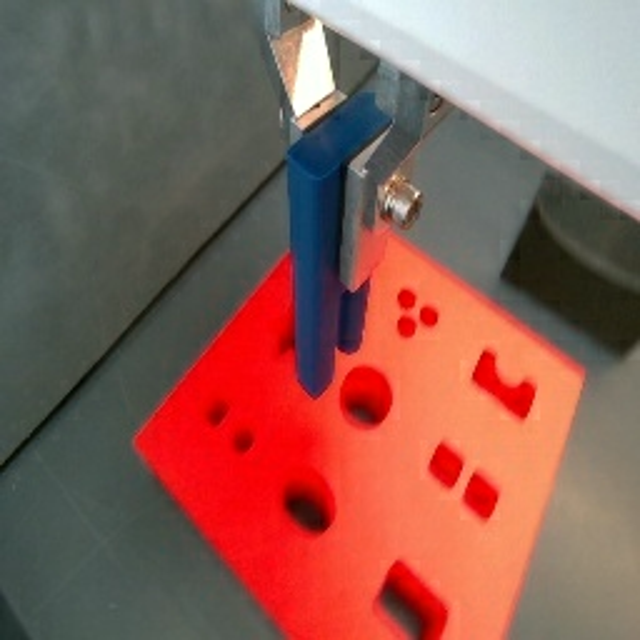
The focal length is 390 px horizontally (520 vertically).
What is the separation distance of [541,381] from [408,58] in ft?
0.871

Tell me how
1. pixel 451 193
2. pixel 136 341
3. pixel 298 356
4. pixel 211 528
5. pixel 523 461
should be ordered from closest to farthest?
pixel 298 356
pixel 211 528
pixel 523 461
pixel 136 341
pixel 451 193

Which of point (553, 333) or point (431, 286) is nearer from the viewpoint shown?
point (431, 286)

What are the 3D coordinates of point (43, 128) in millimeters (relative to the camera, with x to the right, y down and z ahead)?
(-211, -114, 304)

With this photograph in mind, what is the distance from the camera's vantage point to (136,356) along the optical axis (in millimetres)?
341

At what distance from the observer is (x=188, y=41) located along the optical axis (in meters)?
0.373

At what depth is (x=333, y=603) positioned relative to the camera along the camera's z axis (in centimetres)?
21.9

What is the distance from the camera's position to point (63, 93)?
0.312m

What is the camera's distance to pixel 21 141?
29.5 cm

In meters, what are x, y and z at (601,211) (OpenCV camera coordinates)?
(0.287, -0.083, 0.385)

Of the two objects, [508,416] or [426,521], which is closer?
[426,521]

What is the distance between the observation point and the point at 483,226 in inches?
16.46

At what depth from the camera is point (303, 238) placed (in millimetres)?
129

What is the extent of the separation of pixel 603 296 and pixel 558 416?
117 millimetres

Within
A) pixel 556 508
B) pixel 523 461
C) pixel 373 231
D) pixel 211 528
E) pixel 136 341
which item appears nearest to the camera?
pixel 373 231

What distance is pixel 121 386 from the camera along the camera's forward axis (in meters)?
0.329

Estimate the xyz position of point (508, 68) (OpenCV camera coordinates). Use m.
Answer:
(0.032, -0.031, 0.063)

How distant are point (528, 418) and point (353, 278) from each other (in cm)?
20.2

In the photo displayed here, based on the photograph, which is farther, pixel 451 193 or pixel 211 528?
pixel 451 193

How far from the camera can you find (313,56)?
123mm

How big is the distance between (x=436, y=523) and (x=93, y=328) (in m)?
0.288

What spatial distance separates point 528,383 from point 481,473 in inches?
2.73

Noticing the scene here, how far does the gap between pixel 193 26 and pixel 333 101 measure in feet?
1.039
